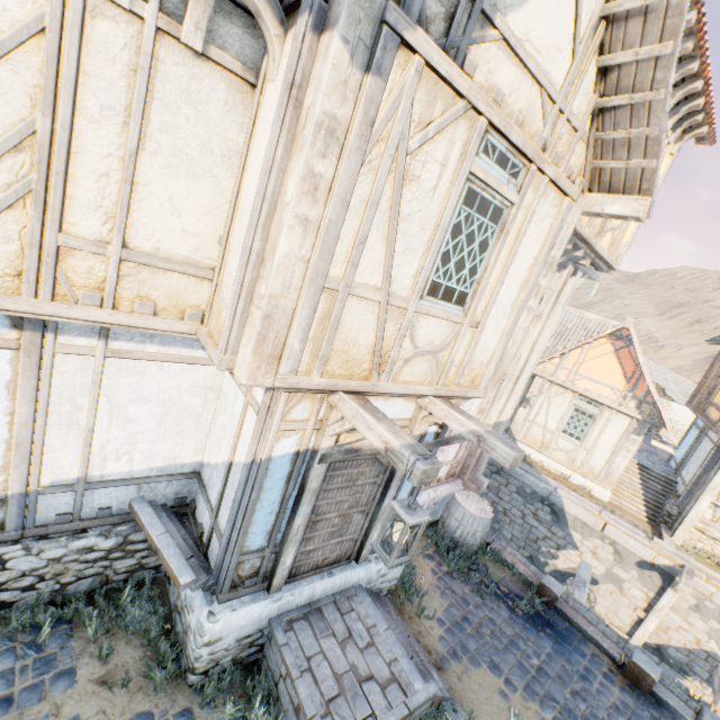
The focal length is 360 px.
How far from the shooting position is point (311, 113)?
2.58 meters

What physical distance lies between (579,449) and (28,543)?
15878 millimetres

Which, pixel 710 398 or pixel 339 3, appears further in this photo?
pixel 710 398

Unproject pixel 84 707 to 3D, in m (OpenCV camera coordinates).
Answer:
(-2.94, 3.71, 3.85)

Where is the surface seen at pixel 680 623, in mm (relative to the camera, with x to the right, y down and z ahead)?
(9655, 7958, 10859)

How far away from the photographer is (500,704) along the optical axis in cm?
531

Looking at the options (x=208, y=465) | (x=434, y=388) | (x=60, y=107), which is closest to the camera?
(x=60, y=107)

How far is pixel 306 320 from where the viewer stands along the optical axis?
3150 millimetres

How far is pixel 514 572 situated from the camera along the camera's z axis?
26.3 feet

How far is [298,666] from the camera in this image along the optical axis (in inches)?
165

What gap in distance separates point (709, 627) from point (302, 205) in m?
15.9

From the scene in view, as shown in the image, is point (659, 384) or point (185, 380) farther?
point (659, 384)

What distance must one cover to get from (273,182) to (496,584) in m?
8.52

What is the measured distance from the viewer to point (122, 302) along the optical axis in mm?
3367

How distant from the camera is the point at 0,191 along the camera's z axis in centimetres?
266

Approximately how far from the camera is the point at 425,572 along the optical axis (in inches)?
285

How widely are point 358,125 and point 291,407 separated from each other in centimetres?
259

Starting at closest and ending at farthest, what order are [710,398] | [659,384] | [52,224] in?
[52,224], [710,398], [659,384]

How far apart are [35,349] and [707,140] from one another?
12.0 meters

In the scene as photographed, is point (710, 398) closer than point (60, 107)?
No

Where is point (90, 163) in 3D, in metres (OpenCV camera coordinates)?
(-2.14, -1.56, 2.86)

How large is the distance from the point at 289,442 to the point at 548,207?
4212 mm

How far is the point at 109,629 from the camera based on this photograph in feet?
14.8
